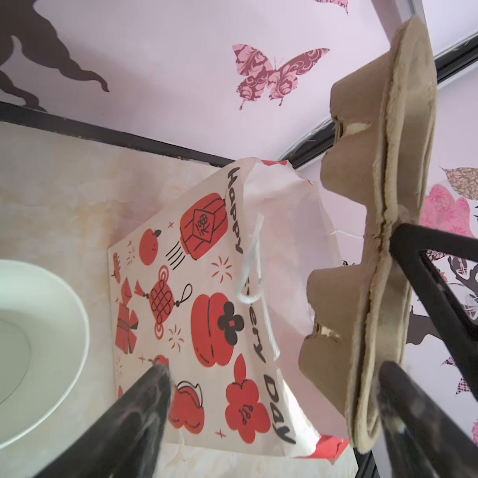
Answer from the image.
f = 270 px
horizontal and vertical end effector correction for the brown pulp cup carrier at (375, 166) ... right 5.0 cm, then up 5.6 cm
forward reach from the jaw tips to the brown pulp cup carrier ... 6.1 cm
